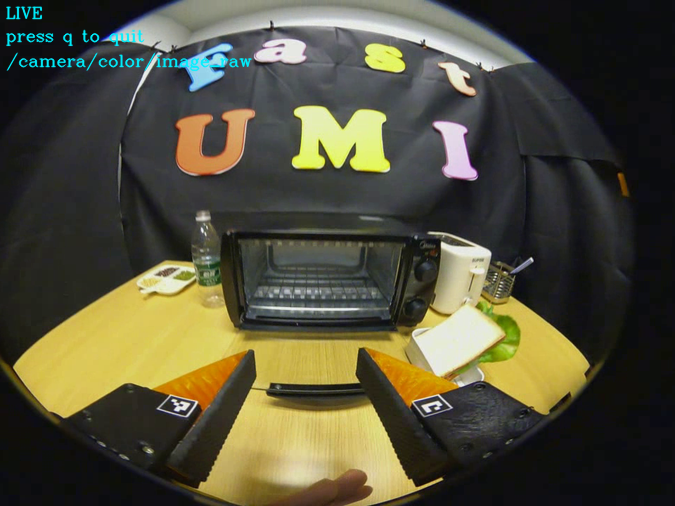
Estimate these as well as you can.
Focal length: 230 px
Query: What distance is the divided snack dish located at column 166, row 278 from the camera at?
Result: 456 millimeters
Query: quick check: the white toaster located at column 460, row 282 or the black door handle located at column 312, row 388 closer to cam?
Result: the black door handle
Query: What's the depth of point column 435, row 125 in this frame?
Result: 663 millimeters
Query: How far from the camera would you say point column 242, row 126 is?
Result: 605 millimeters
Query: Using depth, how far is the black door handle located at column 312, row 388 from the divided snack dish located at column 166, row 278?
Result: 499 millimeters
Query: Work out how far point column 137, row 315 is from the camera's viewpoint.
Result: 301 millimeters
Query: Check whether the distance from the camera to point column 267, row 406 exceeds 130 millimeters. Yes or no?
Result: yes
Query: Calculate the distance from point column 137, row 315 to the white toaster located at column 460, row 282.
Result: 646 millimeters
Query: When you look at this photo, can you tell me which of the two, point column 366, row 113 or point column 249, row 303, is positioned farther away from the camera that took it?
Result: point column 366, row 113
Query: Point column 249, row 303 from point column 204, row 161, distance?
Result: 604 millimeters
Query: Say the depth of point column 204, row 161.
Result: 610 millimeters
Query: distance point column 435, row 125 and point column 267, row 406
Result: 997 millimeters
